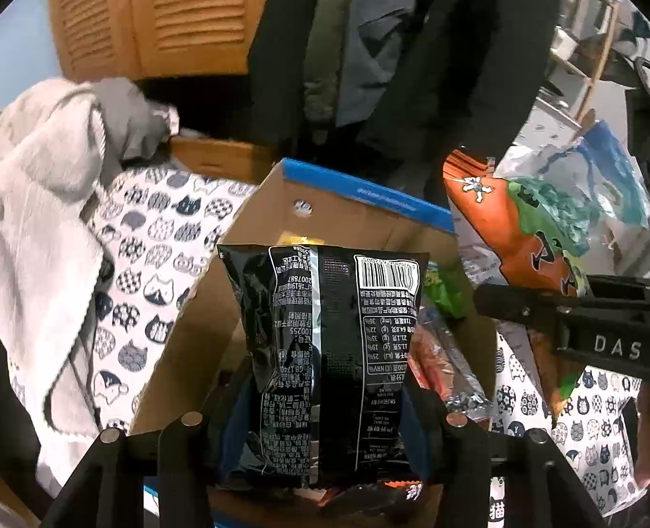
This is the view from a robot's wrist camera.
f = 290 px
[request] What depth does the camera see the spot at pixel (279,248) at?
[reply] about 105 mm
[request] I'd like to know the distance between the spot at pixel (279,248) and the spot at pixel (247,419).
[reply] about 61 mm
[request] I want the one farther from the camera, the spot at pixel (272,125) or the spot at pixel (231,255).
[reply] the spot at pixel (272,125)
[request] Of the spot at pixel (371,240) and the spot at pixel (247,419), is the latter farther from the camera? Yes or no?
[reply] no
[request] So how far away from us is the spot at pixel (531,155) in this picture?
[reply] about 549 mm
[request] Camera-to-spot at pixel (464,379) range?
[reply] about 175 mm
